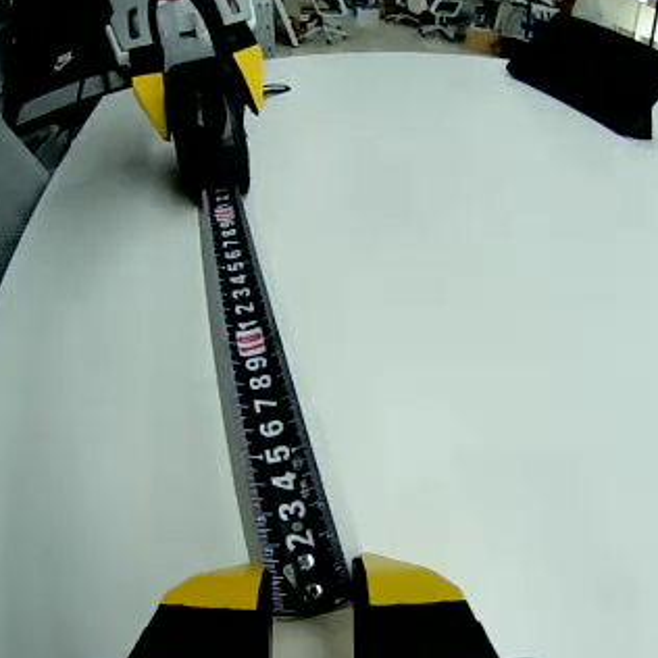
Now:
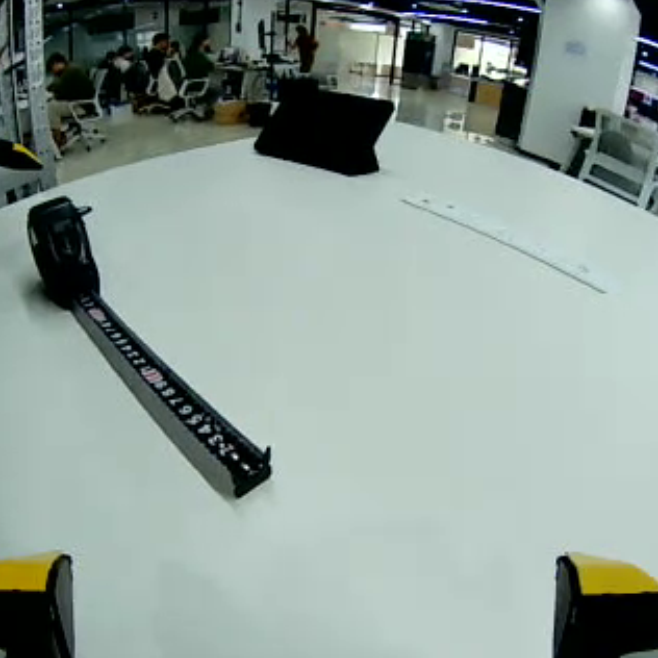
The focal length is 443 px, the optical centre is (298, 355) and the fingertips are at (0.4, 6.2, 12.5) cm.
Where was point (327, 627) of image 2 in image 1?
out of view
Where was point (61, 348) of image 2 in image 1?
[162, 262]
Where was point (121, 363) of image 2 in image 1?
[216, 294]
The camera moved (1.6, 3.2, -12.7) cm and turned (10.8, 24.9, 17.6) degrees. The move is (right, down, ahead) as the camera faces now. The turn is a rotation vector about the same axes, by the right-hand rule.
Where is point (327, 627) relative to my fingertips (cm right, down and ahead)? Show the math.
Same point in image 1: out of view, so can't triangulate
Depth ≈ 16.6 cm
Right of the camera ≈ 1.3 cm
Down from the camera ≈ 11.8 cm
Offset = (right, down, depth) − fingertips = (1.3, 11.8, 16.6) − (0.4, 6.2, 12.5) = (0.9, 5.6, 4.1) cm
Between the fingers? no
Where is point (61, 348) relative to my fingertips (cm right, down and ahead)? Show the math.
Same point in image 1: (162, 262)
Lens distortion: too large to triangulate
Depth ≈ 30.3 cm
Right of the camera ≈ -18.1 cm
Down from the camera ≈ -0.5 cm
Offset = (right, down, depth) − fingertips = (-18.1, -0.5, 30.3) − (0.4, 6.2, 12.5) = (-18.5, -6.7, 17.8) cm
Between the fingers? no
